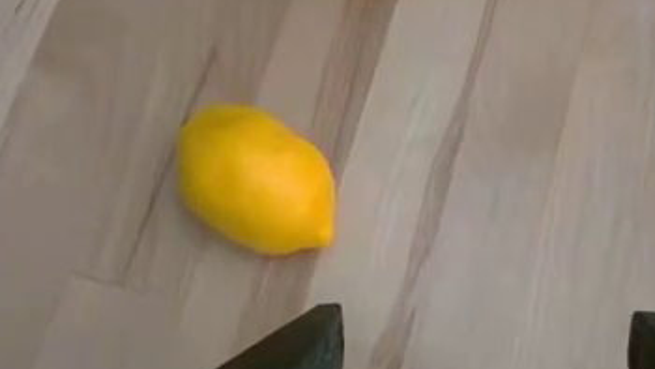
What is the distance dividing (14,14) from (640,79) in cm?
29.1

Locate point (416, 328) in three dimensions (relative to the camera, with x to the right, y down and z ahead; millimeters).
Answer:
(39, 63, 259)

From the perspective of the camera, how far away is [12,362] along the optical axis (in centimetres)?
25.8

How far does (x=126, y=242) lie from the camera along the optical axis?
269 millimetres

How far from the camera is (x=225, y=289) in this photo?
26.4 centimetres

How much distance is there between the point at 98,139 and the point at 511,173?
182mm

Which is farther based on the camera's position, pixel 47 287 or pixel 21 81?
pixel 21 81

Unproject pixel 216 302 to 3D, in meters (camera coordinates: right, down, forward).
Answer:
(-0.045, 0.050, 0.263)

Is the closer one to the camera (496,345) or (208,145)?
(208,145)

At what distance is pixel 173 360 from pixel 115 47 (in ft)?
0.453

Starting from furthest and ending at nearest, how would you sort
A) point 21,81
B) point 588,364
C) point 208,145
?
point 21,81 → point 588,364 → point 208,145

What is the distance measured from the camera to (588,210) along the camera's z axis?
27.2 cm

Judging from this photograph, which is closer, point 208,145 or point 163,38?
point 208,145

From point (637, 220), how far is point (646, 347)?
0.205 metres

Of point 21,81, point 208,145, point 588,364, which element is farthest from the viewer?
point 21,81

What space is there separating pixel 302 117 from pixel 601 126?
0.144m

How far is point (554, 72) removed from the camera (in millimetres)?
289

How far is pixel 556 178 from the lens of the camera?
276 millimetres

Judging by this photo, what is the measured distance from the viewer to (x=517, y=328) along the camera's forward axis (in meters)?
0.259

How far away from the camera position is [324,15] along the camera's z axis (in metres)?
0.295

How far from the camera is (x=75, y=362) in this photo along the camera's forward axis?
257 mm

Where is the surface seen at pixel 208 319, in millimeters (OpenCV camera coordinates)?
(-48, 56, 261)

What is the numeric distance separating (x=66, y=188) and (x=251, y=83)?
88 millimetres
